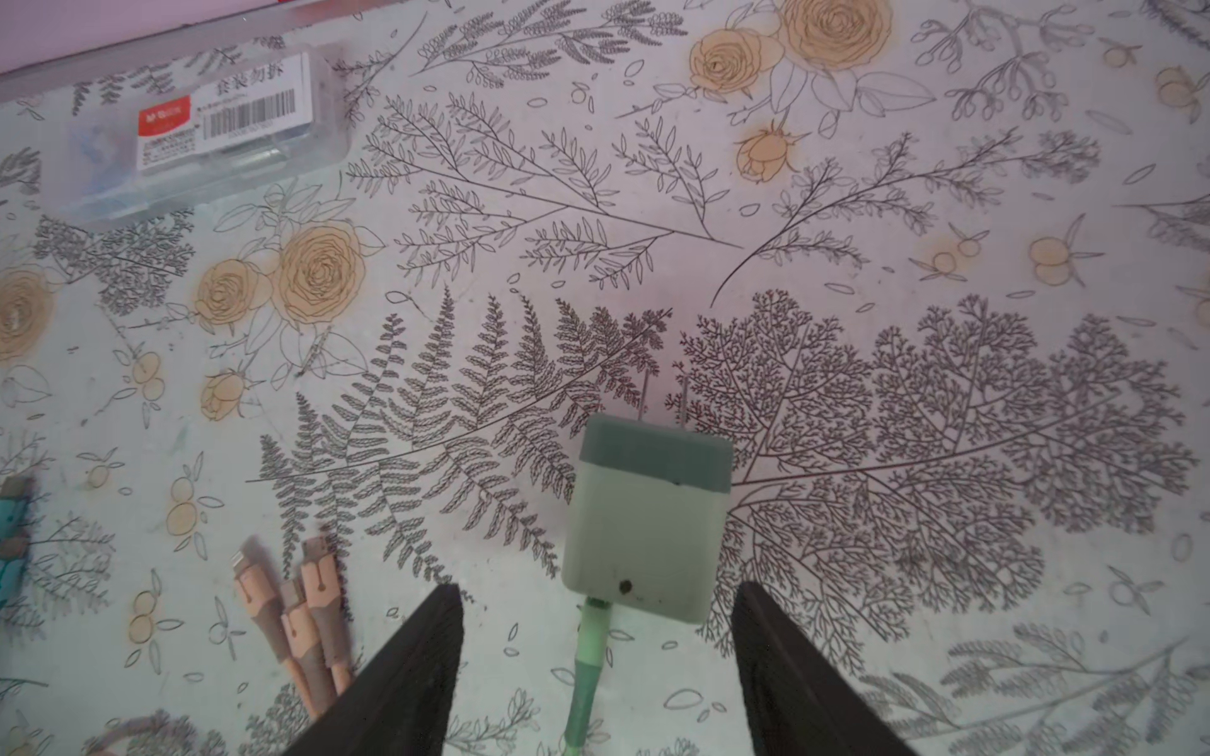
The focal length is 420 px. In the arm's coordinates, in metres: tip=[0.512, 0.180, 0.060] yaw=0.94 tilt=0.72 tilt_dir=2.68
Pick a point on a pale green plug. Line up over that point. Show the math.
Pale green plug: at (648, 523)
Spot straight below the gripper: (603, 588)
Error right in the image: about 0.012 m
Error up in the image: about 0.015 m
Image right, in the arm's axes = (cos(yaw), sin(yaw)) = (cos(0.94), sin(0.94)) = (0.590, 0.808)
Image up, in the arm's axes = (-sin(yaw), cos(yaw)) = (-0.808, 0.590)
Move = error right * image right + error up * image up = 0.012 * (0.590, 0.808) + 0.015 * (-0.808, 0.590) = (-0.005, 0.019) m
Target = tip + move = (0.512, 0.180) + (-0.005, 0.019) = (0.507, 0.199) m
Length of the move = sqrt((-0.005)^2 + 0.019^2) = 0.01965 m
Lined up to begin with (within 0.02 m)? 0.01965 < 0.02, so yes
